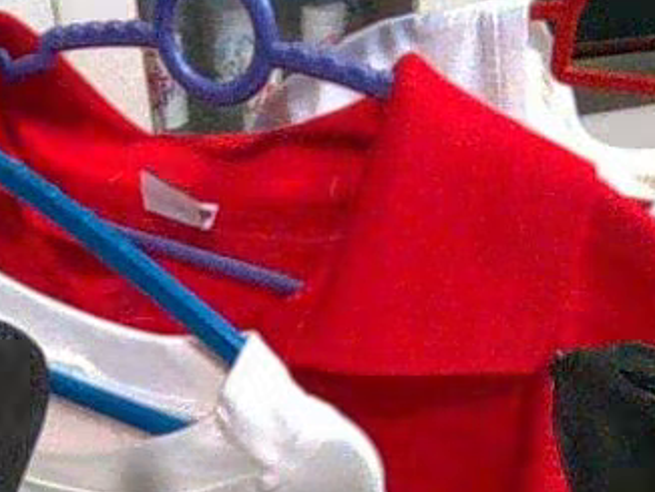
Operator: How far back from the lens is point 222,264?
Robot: Estimated at 264 mm.
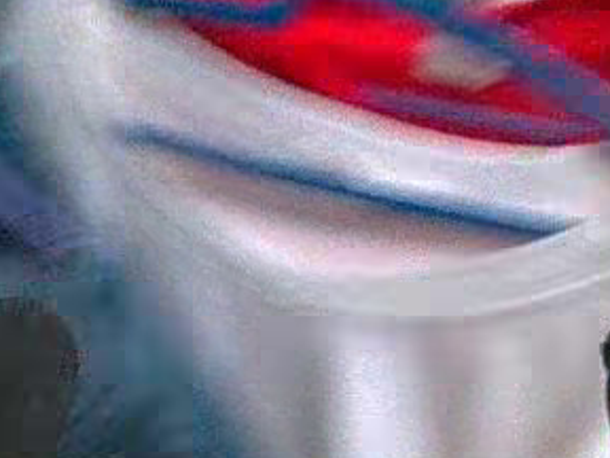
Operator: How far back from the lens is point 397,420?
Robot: Estimated at 297 mm.
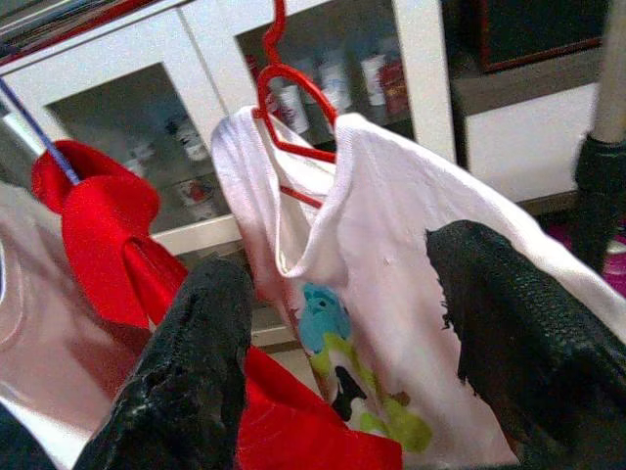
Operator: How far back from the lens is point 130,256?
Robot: Estimated at 207 mm.
